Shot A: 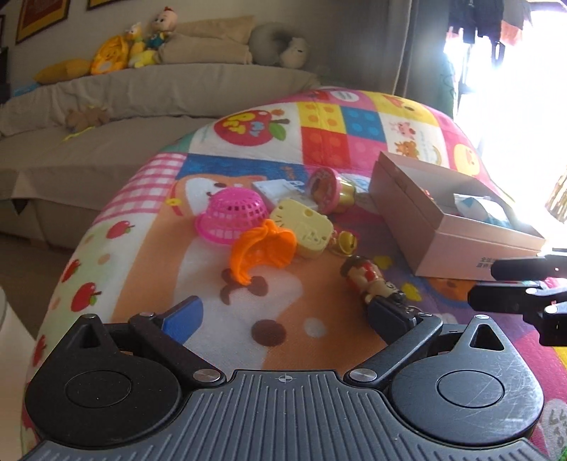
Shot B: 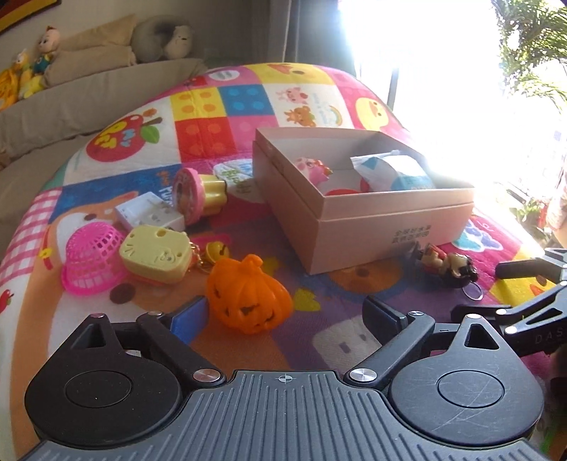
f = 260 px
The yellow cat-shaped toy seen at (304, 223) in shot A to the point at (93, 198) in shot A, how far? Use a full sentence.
Going straight from the yellow cat-shaped toy seen at (304, 223) in shot A to the point at (93, 198) in shot A covers 77.3 cm.
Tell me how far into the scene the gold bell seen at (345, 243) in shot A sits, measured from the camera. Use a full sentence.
Relative to the camera, the gold bell seen at (345, 243) in shot A sits at a depth of 24.0 cm.
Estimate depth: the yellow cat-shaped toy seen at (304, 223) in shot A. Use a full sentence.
The yellow cat-shaped toy seen at (304, 223) in shot A is at a depth of 23.2 cm.
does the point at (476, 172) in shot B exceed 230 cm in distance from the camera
Nope
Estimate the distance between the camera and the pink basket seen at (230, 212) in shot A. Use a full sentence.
As far as I can tell, the pink basket seen at (230, 212) in shot A is 23.4 cm from the camera.
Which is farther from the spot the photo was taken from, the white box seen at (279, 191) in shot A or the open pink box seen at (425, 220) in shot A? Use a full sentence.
Of the white box seen at (279, 191) in shot A and the open pink box seen at (425, 220) in shot A, the one with the larger depth is the white box.
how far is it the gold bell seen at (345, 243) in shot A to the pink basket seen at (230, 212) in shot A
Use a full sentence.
Measured point to point, the gold bell seen at (345, 243) in shot A and the pink basket seen at (230, 212) in shot A are 10.8 cm apart.
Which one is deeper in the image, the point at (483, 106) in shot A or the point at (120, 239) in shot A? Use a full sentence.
In terms of distance to the camera, between the point at (120, 239) in shot A and the point at (483, 106) in shot A the larger belongs to the point at (483, 106) in shot A.
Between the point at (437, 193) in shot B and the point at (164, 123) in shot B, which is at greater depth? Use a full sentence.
Of the point at (437, 193) in shot B and the point at (164, 123) in shot B, the one sitting further away is the point at (164, 123) in shot B.
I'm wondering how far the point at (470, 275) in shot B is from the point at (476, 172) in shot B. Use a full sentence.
From the point at (476, 172) in shot B to the point at (470, 275) in shot B it is 180.3 cm.
